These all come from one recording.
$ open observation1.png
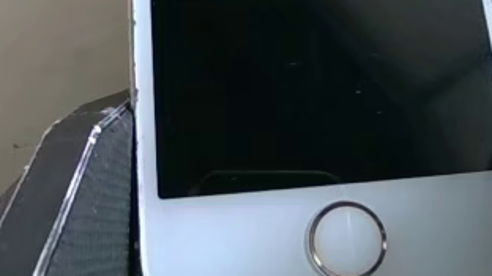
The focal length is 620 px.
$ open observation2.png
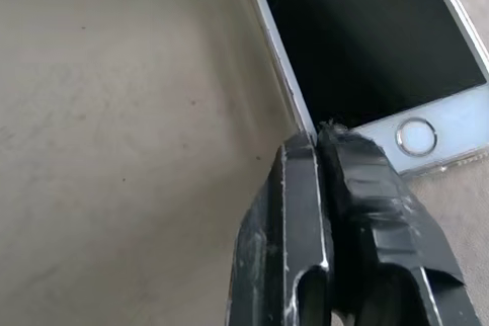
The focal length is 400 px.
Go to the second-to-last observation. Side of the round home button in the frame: right.
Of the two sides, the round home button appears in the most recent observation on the right.
